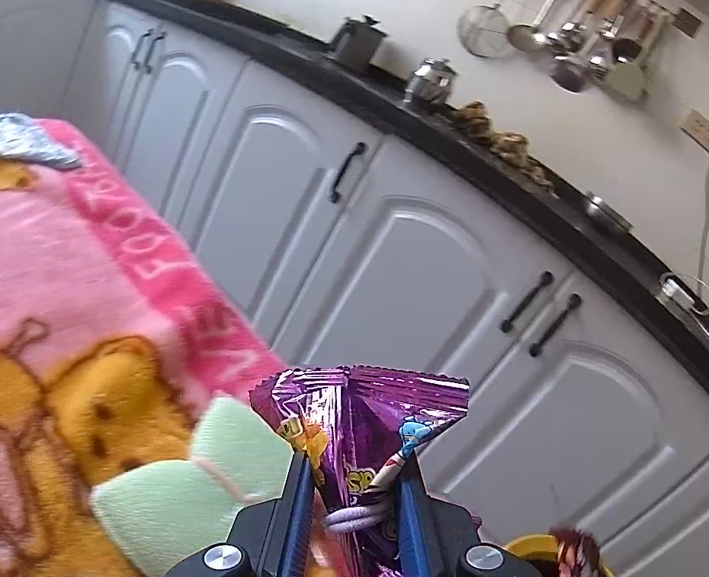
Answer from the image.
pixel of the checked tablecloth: Not in the image
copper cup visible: No
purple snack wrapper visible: Yes
